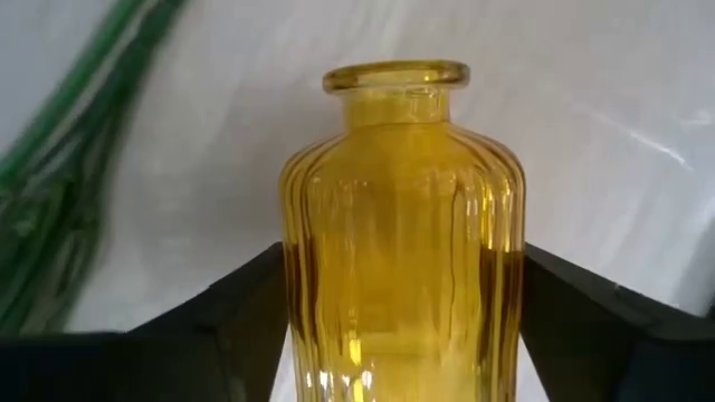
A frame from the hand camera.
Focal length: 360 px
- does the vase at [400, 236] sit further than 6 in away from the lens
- No
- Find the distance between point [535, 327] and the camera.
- 8 cm
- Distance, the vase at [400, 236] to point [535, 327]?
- 4 cm
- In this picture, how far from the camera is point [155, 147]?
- 12 cm
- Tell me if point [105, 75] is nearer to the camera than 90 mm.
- No
